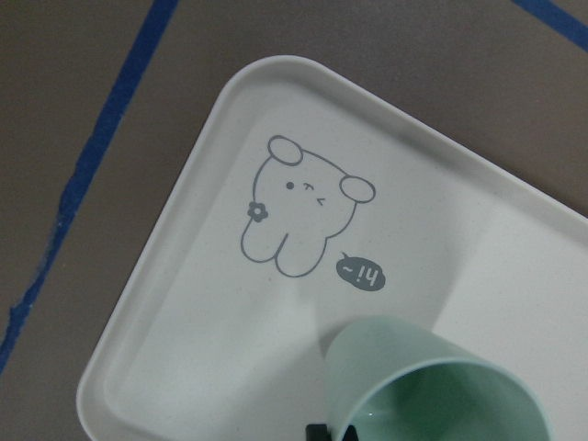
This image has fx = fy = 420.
(1) What depth would a depth sensor at the camera report for the spot at (487, 226)?
[A] 3 in
[B] 9 in
[C] 5 in
[D] 15 in
Solution: B
(2) Based on this photo, what's the distance between the spot at (260, 258) and the spot at (457, 262)?
[A] 2 in
[B] 4 in
[C] 1 in
[D] 3 in
Solution: B
(3) How far is the spot at (242, 274) from where the picture was taken?
[A] 17 in
[B] 8 in
Solution: B
(4) Let me know the depth of the spot at (457, 262).
[A] 9 in
[B] 4 in
Solution: A
